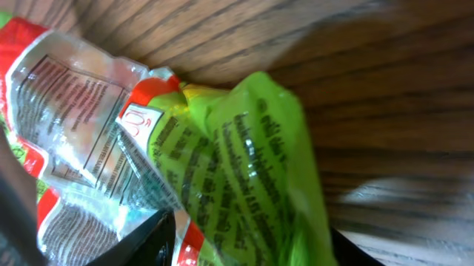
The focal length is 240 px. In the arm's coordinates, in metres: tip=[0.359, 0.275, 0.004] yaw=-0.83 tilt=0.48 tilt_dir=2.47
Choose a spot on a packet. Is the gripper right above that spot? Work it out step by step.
Packet: at (221, 139)
Where the gripper would land: (234, 220)
Offset right in the image ≈ -0.003 m
Offset up in the image ≈ 0.038 m
Image right, in the arm's axes = (cos(yaw), sin(yaw)) = (cos(-0.83), sin(-0.83)) = (0.675, -0.738)
Image up, in the arm's axes = (-sin(yaw), cos(yaw)) = (0.738, 0.675)
Move = offset right × image right + offset up × image up = -0.003 × (0.675, -0.738) + 0.038 × (0.738, 0.675) = (0.026, 0.028) m
Goal = tip + move = (0.359, 0.275) + (0.026, 0.028) = (0.385, 0.303) m
Length of the move = √(0.026² + 0.028²) = 0.038 m
Lined up (within 0.02 m)? 0.038 ≥ 0.02, so no
